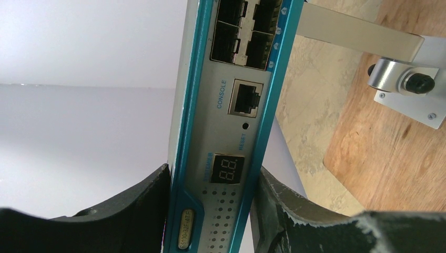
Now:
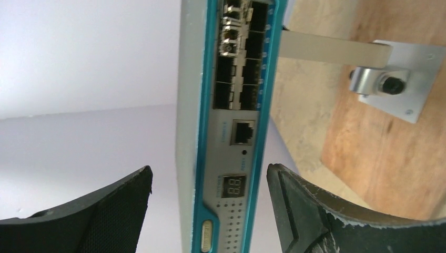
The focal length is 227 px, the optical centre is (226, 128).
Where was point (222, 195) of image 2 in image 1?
[211, 180]
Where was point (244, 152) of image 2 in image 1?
[245, 126]
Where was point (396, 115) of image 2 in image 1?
[416, 118]
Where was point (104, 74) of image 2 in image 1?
[105, 48]
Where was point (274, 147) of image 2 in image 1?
[274, 144]
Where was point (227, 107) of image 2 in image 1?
[229, 61]
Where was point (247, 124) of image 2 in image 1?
[253, 88]
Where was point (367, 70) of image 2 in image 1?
[391, 63]
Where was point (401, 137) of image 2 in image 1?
[419, 143]
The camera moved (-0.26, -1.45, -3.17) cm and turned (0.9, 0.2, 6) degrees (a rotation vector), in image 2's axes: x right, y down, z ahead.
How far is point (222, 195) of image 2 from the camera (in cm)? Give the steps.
Match in image 1: (211, 180)
Lens distortion: small
Corrected for the turn = (211, 180) rotated by (-0.9, -0.2, -6) degrees = (216, 185)
Shift in y = 185 - 195 = -10 px
Pixels from centre = 185 - 128 = 57 px
Depth = (focal length * move down - pixels from centre * move ahead) / shift = (227 * (-1.45) - 57 * (-3.17)) / (-10) = (-329.15 - (-180.69)) / (-10) = -148.46 / (-10) = 14.8 cm
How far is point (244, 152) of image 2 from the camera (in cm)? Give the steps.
Match in image 1: (245, 126)
Lens distortion: small
Corrected for the turn = (245, 126) rotated by (-0.9, -0.2, -6) degrees = (244, 128)
Shift in y = 128 - 152 = -24 px
Pixels from centre = 128 - 128 = 0 px
Depth = (focal length * move down - pixels from centre * move ahead) / shift = (227 * (-1.45) - 0 * (-3.17)) / (-24) = (-329.15 - 0) / (-24) = -329.15 / (-24) = 13.7 cm
